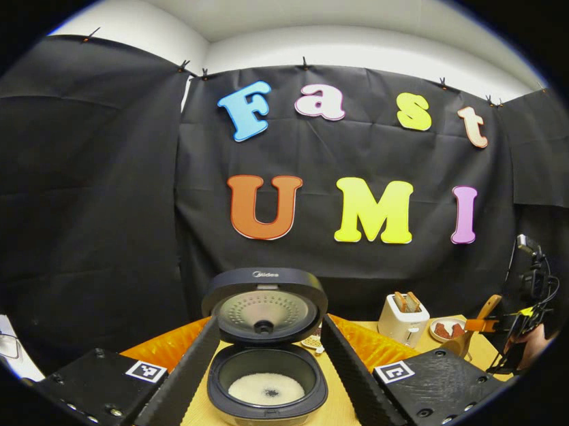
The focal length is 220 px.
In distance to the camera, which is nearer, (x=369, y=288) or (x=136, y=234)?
(x=136, y=234)

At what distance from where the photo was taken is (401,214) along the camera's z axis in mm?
852

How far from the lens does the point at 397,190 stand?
0.855 meters

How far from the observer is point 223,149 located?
94.9 cm

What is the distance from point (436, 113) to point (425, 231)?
0.690 m

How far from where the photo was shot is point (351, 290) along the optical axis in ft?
2.725

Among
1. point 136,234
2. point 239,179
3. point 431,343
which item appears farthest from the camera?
point 239,179

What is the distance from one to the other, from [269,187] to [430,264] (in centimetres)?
81.6

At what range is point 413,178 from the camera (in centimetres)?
84.7

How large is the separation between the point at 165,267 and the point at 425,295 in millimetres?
1197

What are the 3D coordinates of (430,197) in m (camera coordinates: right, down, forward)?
(0.657, -0.093, 0.821)

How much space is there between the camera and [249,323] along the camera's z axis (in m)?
0.380

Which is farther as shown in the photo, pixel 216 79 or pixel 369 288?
pixel 216 79

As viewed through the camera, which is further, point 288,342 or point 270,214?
point 270,214

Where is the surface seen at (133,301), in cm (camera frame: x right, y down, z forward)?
(-62.5, 40.6, 66.6)

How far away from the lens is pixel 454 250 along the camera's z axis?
0.749 meters

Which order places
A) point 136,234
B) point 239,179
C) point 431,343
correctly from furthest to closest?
point 239,179 → point 136,234 → point 431,343

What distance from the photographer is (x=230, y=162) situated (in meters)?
0.945

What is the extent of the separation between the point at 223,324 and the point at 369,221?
0.730 m

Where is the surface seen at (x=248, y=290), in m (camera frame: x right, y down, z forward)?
(-0.054, 0.130, 0.302)

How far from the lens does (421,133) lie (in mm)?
827

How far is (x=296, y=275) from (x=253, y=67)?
1.184 m

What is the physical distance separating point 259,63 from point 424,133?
94.4 cm
